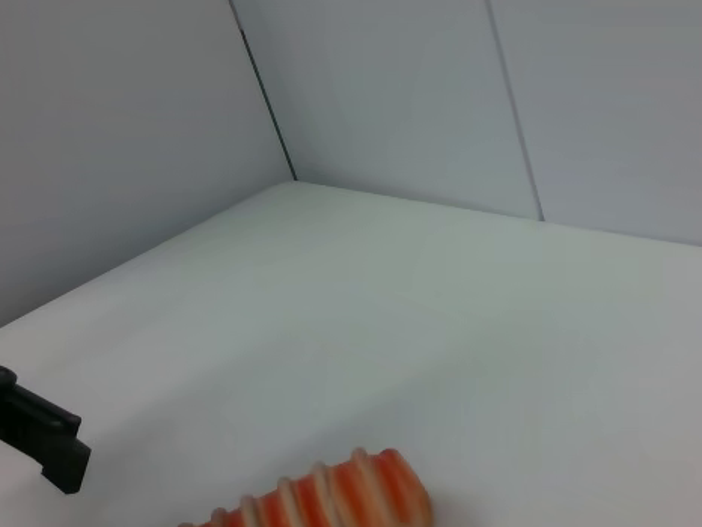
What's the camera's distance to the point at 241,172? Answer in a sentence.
In this image, the depth of the point at 241,172 is roughly 1.027 m.
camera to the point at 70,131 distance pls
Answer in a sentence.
The point at 70,131 lies at roughly 0.924 m from the camera.
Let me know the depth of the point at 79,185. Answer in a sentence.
The distance from the camera to the point at 79,185 is 0.940 m.
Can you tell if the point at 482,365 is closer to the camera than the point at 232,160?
yes
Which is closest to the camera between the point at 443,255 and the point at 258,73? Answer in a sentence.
Between the point at 258,73 and the point at 443,255, the nearer to the camera turns out to be the point at 443,255.
